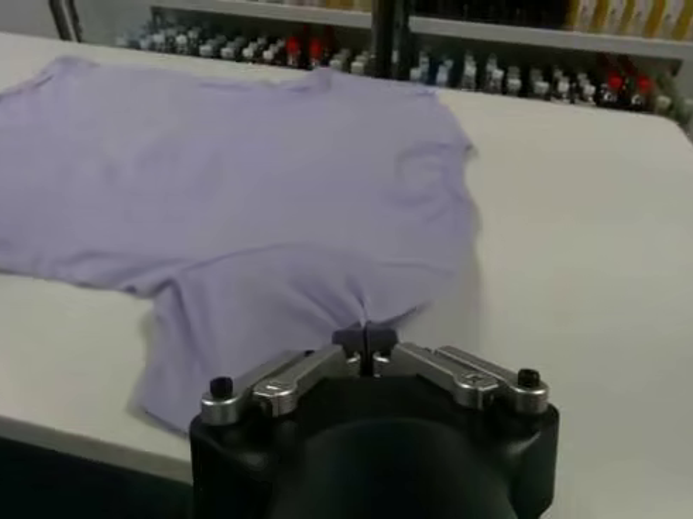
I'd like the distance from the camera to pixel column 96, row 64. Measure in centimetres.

approx. 67.7cm

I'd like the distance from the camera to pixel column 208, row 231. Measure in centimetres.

approx. 37.8cm

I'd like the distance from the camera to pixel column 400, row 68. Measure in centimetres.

approx. 139.3cm

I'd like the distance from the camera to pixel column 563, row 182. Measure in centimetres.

approx. 46.2cm

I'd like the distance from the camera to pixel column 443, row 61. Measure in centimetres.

approx. 151.3cm

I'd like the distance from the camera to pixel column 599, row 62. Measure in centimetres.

approx. 145.9cm

